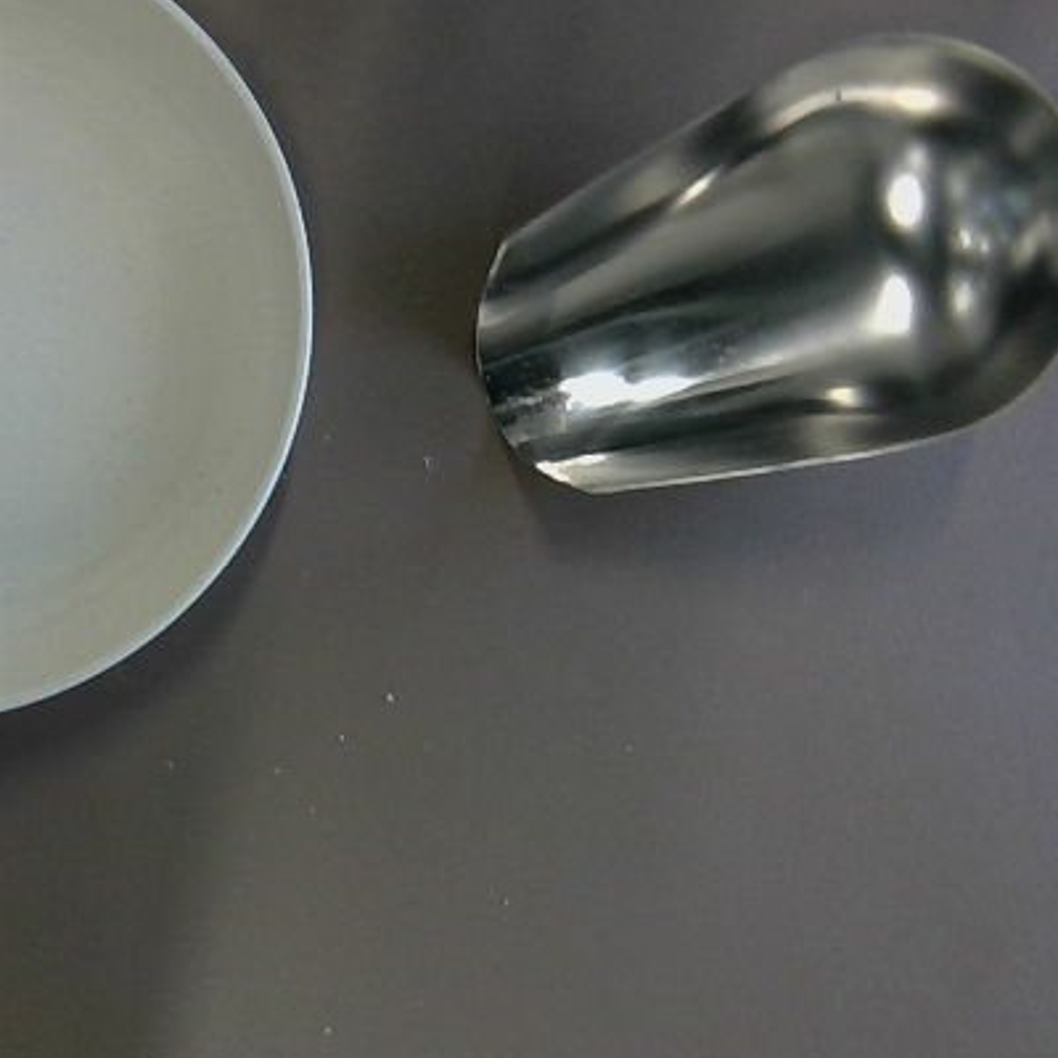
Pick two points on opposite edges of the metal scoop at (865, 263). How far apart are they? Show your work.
Physical size: about 9.6 cm
Edges: (773, 79), (948, 429)
Apparent size = sqrt((948 - 773)^2 + (429 - 79)^2) = 391 px
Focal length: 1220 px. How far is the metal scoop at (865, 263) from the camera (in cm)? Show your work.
Distance from the camera = focal length * physical size / apparent size = 1220 * 9.6 / 391 = 30.0 cm
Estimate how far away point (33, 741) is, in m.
0.321
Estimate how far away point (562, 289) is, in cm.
31.4
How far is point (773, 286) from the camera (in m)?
0.308
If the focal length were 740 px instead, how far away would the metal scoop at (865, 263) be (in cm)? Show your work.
Distance from the camera = focal length * physical size / apparent size = 740 * 9.6 / 391 = 18.2 cm
